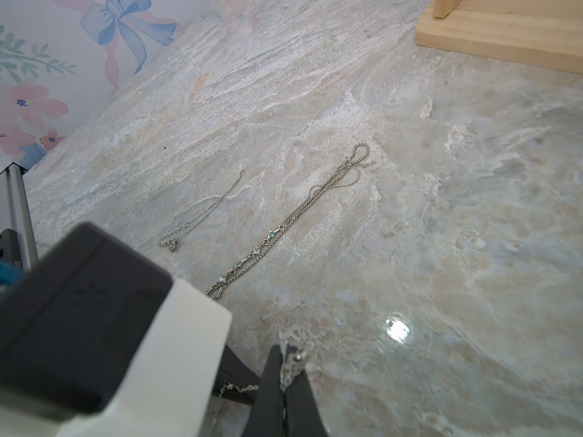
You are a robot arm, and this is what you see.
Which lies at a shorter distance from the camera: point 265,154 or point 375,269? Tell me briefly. Point 375,269, it seems.
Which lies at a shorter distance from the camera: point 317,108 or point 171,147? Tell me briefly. Point 317,108, it seems.
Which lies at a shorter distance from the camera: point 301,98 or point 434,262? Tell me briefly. Point 434,262, it seems.
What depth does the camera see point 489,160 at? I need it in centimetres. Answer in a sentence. It's roughly 18.6cm from the lens.
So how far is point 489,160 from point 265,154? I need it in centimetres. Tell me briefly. Best guess: 19.5cm.
